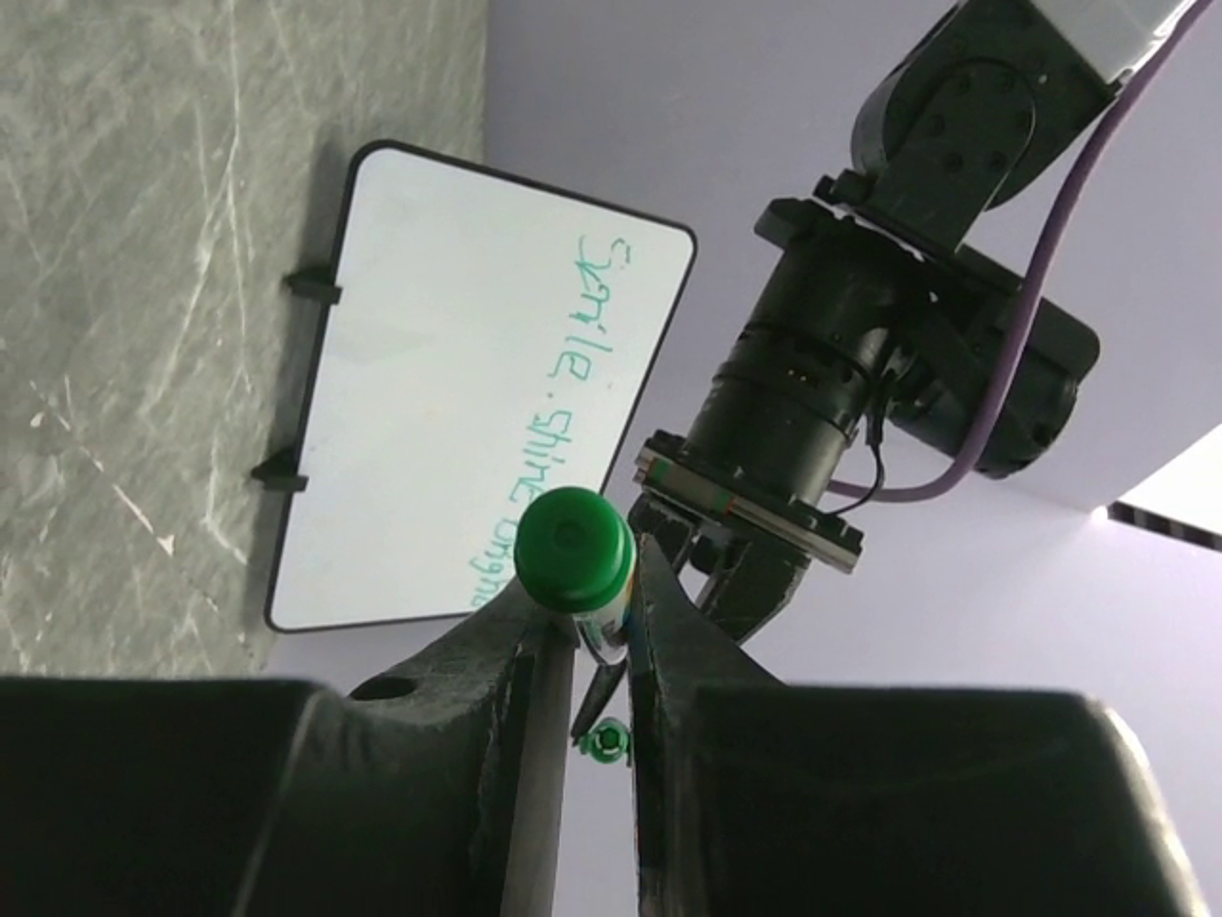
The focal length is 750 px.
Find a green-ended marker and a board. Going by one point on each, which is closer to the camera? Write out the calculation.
Green-ended marker: pixel (575, 553), depth ≈ 10.0 cm
Board: pixel (493, 329), depth ≈ 59.1 cm
Compare the depths: 10.0 < 59.1
Answer: green-ended marker
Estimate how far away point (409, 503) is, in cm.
63.9
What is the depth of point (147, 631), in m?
0.490
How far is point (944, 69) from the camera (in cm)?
24.4
